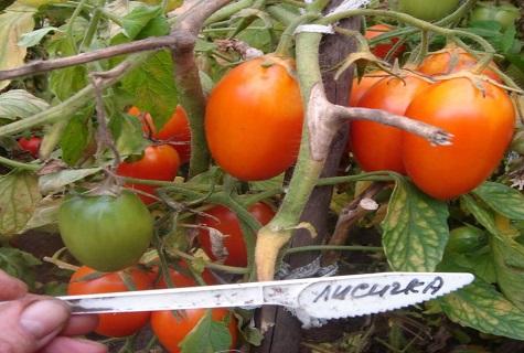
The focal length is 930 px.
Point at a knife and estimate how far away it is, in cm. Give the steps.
Location: (289, 296)
Endpoints: (67, 302), (471, 279)
Apparent size = √((471 − 67)² + (302 − 279)²) = 405 px
Physical size ≈ 16.2 cm
Depth = focal length × physical size / apparent size = 930 × 16.2 / 405 = 37.2 cm
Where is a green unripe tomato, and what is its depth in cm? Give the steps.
Location: (105, 230)
Endpoints: (59, 223), (151, 236)
Apparent size = √((151 − 59)² + (236 − 223)²) = 93 px
Physical size ≈ 4.3 cm
Depth = focal length × physical size / apparent size = 930 × 4.3 / 93 = 43.0 cm
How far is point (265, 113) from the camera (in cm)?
41.7
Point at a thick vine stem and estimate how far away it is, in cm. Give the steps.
Location: (317, 151)
Endpoints: (259, 279), (321, 34)
Apparent size = √((321 − 259)² + (279 − 34)²) = 253 px
Physical size ≈ 10.2 cm
Depth = focal length × physical size / apparent size = 930 × 10.2 / 253 = 37.5 cm
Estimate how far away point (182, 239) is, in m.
0.510
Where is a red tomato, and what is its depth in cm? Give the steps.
Location: (255, 119)
Endpoints: (245, 179), (267, 55)
Apparent size = √((267 − 245)² + (179 − 55)²) = 126 px
Physical size ≈ 5.7 cm
Depth = focal length × physical size / apparent size = 930 × 5.7 / 126 = 42.1 cm
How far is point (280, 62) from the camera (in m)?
0.428
